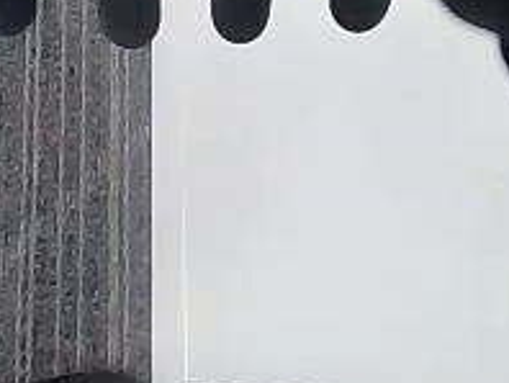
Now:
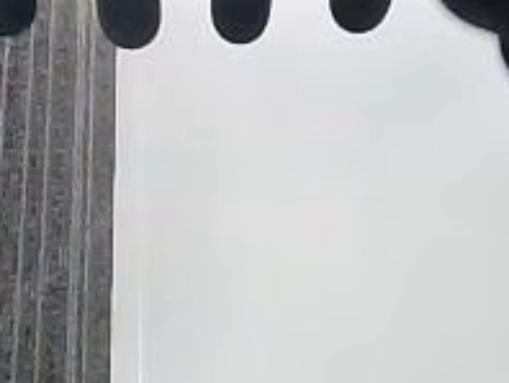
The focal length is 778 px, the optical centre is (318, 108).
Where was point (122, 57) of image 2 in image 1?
out of view
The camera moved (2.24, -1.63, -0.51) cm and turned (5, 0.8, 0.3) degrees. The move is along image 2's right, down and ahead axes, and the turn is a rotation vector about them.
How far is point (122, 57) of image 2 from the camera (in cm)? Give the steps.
Same point in image 1: out of view, so can't triangulate
Estimated depth ≈ 68.7 cm
